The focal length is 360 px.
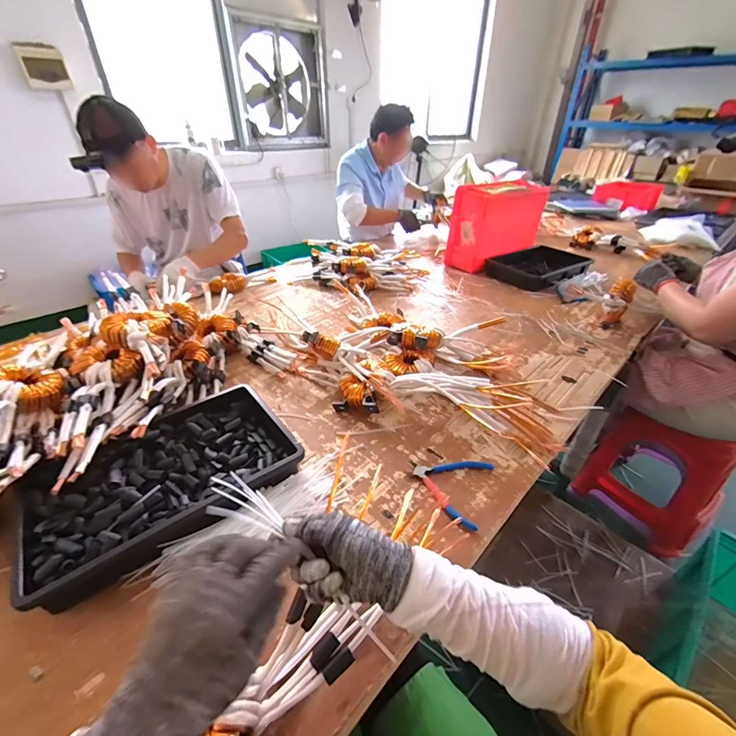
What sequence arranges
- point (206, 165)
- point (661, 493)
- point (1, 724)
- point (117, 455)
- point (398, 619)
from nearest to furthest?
point (398, 619)
point (1, 724)
point (117, 455)
point (206, 165)
point (661, 493)

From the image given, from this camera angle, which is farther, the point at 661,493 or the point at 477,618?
the point at 661,493

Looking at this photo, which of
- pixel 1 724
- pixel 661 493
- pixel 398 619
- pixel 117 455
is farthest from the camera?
pixel 661 493

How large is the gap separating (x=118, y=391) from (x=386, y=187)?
5.220ft

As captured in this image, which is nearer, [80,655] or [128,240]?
[80,655]

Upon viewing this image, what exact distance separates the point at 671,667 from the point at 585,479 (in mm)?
578

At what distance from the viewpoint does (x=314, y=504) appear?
0.561m

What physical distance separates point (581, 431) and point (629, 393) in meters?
0.225

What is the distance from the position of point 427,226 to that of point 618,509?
1.526 meters

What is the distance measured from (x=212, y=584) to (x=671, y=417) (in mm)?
1269

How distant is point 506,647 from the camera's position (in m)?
0.327

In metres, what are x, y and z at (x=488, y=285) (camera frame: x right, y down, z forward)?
(0.450, -0.309, 1.340)

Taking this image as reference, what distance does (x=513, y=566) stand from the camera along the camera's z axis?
3.388 ft

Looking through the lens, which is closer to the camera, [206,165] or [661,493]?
[206,165]

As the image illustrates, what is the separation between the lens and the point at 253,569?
0.272 m

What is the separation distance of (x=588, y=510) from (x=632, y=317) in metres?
0.731

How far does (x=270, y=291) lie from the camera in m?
1.279

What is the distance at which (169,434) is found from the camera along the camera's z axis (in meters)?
0.648

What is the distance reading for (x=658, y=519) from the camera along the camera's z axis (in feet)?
3.928

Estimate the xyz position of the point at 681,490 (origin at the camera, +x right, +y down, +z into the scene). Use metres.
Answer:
(1.033, 0.403, 1.181)

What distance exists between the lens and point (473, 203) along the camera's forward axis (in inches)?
53.64

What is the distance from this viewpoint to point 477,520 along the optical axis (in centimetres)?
54.5

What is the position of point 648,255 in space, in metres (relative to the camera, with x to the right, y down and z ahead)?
(1.275, -0.509, 1.627)
